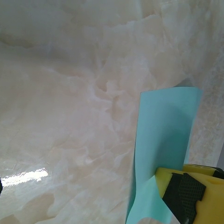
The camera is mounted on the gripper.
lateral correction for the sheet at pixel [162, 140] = right
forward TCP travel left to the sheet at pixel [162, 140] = 13.8 cm
